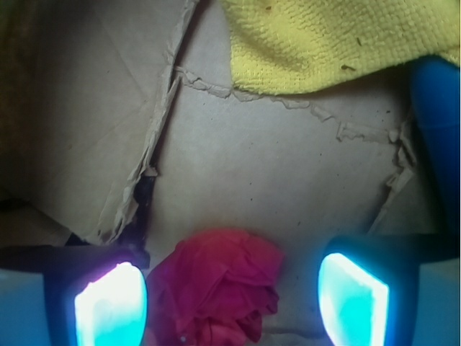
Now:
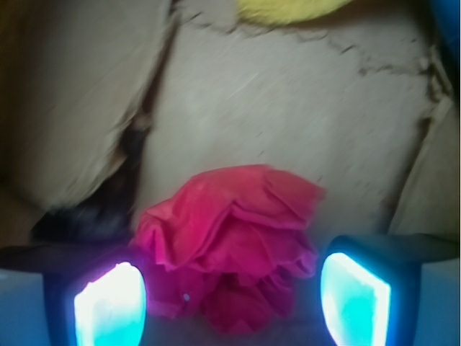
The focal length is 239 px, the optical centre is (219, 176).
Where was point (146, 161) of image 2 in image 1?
[155, 202]
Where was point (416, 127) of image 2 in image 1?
[382, 188]
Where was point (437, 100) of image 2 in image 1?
[402, 167]
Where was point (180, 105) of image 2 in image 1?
[183, 157]
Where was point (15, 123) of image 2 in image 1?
[39, 161]
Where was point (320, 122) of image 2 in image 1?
[300, 179]
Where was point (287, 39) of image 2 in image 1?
[275, 105]
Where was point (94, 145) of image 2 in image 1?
[111, 186]
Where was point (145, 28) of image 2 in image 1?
[152, 86]
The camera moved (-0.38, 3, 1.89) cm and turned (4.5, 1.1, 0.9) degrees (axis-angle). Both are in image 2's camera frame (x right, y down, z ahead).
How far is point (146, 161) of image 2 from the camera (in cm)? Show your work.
In image 1: (155, 202)
Lens distortion: small
Corrected for the turn = (155, 202) rotated by (-4.5, -1.1, -0.9) degrees = (150, 222)
Shift in y = 222 - 161 = 61 px
Pixels from centre = 222 - 176 = 46 px
Depth = (focal length * move down - pixels from centre * move ahead) / shift = (239 * 3 - 46 * 1.89) / 61 = (717 - 86.94) / 61 = 630.06 / 61 = 10.3 cm
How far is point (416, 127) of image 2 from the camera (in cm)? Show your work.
In image 1: (382, 188)
Lens distortion: too large to triangulate
Depth by eye: about 8.1 cm
